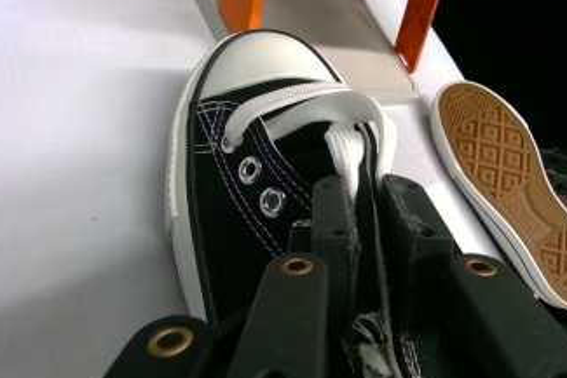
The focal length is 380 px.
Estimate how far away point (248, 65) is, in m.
0.161
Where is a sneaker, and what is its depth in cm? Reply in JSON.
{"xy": [487, 148], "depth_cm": 37.1}
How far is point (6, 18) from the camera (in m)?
0.157
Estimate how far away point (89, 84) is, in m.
0.168
